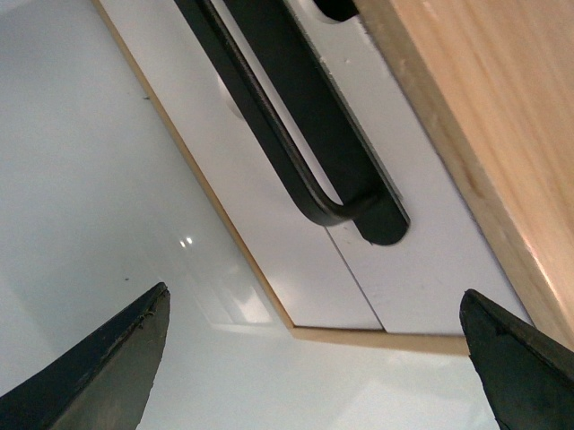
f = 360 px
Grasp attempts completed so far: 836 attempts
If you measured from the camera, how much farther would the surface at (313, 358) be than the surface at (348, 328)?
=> About 83 millimeters
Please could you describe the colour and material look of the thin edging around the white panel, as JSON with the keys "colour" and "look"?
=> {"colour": "tan", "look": "wood-like"}
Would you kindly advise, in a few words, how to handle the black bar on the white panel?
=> Grasp securely and pull gently.
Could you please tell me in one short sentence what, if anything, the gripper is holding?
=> The gripper doesn't appear to be holding anything.
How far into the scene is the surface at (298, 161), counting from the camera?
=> About 144 millimeters
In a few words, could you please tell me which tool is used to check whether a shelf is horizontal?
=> A spirit level
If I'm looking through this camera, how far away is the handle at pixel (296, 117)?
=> About 148 millimeters
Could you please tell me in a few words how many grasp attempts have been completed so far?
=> 836 attempts
